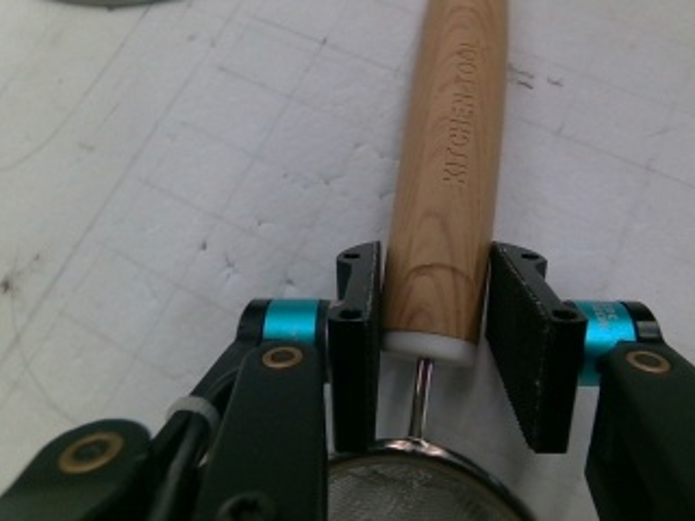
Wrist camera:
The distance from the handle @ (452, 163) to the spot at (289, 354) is 4.9 cm.
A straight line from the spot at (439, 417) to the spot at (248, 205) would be 7.2 cm long.
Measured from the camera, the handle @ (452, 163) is 9.1 cm away.
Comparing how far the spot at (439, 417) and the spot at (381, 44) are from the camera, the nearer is the spot at (439, 417).
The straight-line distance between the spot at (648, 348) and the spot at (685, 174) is 7.1 cm.
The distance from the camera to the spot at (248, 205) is 12.6 cm.
